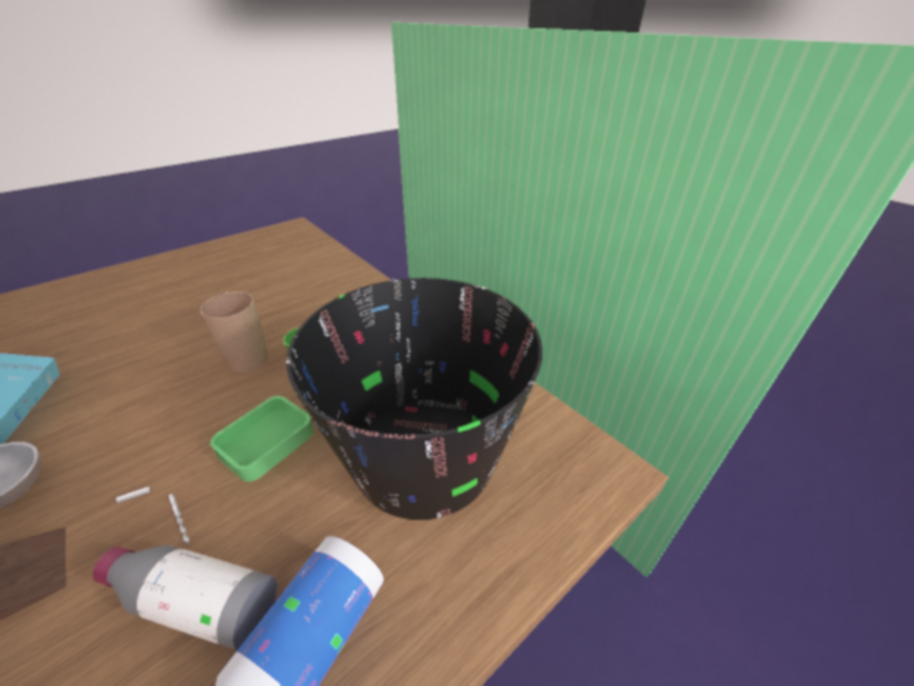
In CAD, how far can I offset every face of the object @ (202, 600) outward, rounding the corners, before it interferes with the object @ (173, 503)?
approx. 0.021 metres

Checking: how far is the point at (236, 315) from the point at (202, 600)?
approx. 0.341 metres

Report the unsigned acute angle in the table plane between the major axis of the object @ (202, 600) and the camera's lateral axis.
approx. 15°

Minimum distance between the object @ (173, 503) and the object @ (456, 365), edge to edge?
approx. 0.163 metres

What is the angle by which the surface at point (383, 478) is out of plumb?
approx. 11°

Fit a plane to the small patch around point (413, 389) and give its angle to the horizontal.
approx. 78°

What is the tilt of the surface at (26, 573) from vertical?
approx. 74°

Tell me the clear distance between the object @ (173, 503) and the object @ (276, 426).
approx. 0.054 metres

